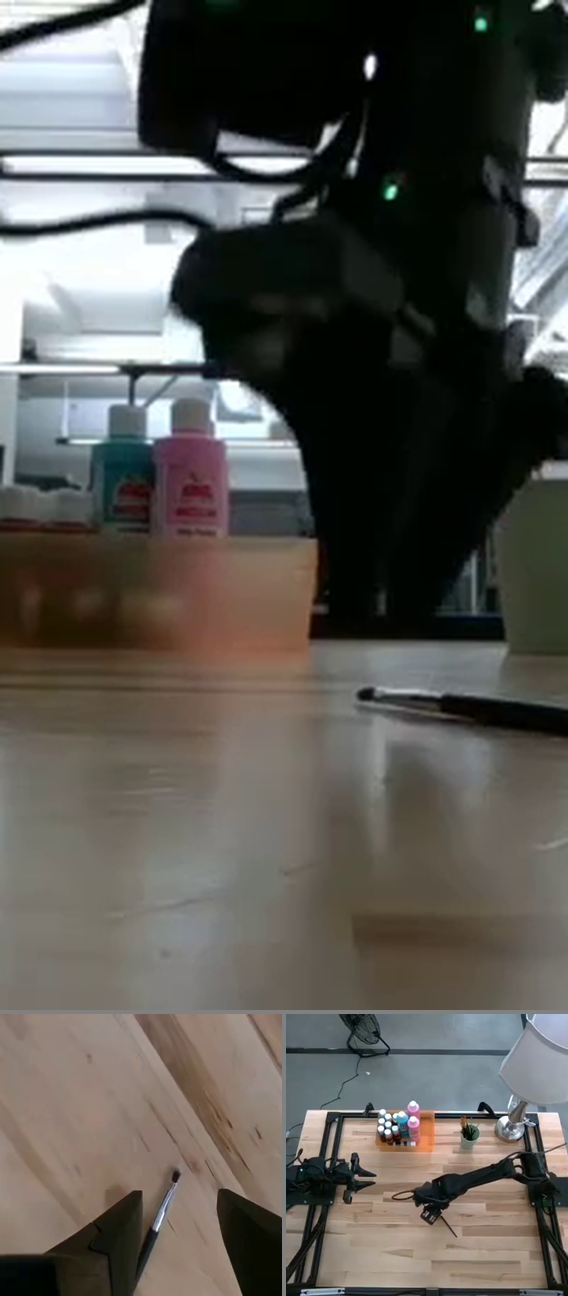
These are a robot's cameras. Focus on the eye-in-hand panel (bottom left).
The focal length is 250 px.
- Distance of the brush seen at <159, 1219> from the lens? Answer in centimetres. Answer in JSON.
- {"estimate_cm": 14.7}
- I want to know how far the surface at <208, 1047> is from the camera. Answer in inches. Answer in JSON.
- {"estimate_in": 4.8}
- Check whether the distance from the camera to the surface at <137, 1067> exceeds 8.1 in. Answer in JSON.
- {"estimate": false}
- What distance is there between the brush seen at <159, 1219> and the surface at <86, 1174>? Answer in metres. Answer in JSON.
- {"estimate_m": 0.050}
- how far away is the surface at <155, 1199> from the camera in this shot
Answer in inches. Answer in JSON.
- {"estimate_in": 5.8}
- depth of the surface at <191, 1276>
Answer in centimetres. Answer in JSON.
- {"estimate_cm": 15.6}
